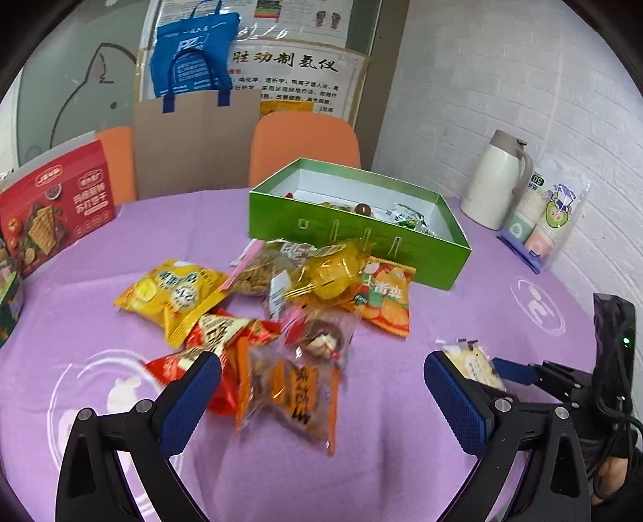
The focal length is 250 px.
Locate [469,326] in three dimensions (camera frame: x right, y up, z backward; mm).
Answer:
(178, -53, -258)

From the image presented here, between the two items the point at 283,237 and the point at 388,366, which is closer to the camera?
the point at 388,366

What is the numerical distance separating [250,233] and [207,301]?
0.468ft

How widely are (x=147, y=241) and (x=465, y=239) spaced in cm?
43.2

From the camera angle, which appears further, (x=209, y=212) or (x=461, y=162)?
(x=461, y=162)

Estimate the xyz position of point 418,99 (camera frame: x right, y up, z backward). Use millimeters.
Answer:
(381, 726, -733)

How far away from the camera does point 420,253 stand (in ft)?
0.905

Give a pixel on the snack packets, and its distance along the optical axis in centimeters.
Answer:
[281,385], 13.7 centimeters

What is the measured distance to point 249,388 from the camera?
0.137 m

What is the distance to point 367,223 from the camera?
0.879 feet

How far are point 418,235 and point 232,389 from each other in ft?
0.783

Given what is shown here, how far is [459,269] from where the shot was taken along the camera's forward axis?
277mm

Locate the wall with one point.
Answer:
(502, 80)

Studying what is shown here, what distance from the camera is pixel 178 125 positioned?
0.546 metres

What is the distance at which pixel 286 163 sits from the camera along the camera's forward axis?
667 mm

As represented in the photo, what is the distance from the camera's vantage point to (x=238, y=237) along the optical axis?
1.051ft

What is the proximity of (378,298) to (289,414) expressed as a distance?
15.7 cm

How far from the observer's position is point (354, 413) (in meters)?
0.169

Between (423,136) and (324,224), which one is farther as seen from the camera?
(423,136)
